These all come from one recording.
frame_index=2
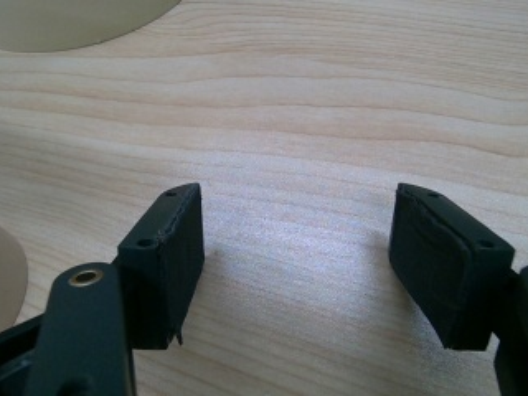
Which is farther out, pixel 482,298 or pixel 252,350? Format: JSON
{"result": "pixel 252,350"}
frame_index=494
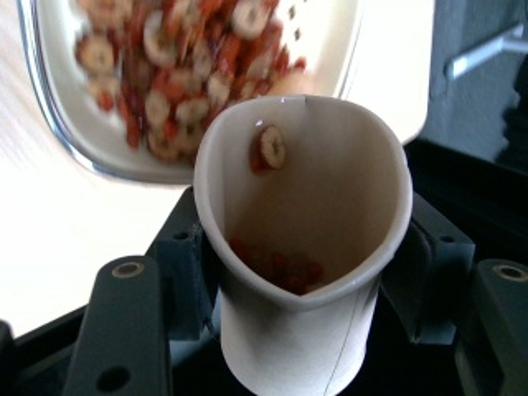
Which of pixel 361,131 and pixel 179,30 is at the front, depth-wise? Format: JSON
{"result": "pixel 361,131"}
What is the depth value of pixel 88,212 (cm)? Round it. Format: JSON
{"result_cm": 28}
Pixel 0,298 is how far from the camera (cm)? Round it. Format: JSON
{"result_cm": 28}
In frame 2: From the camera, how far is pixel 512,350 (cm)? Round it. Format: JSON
{"result_cm": 6}
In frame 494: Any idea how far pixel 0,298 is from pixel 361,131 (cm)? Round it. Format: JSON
{"result_cm": 31}
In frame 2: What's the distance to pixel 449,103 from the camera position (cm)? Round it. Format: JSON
{"result_cm": 14}
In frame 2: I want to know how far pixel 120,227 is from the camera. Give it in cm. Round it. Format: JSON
{"result_cm": 12}
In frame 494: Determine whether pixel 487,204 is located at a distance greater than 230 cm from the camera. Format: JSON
{"result": false}
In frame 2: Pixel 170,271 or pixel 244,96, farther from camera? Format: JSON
{"result": "pixel 244,96"}
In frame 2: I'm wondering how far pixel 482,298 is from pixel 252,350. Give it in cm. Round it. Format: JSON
{"result_cm": 6}
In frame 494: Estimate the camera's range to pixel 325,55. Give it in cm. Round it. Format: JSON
{"result_cm": 19}
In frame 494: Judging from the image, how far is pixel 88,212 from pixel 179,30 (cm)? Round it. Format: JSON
{"result_cm": 19}
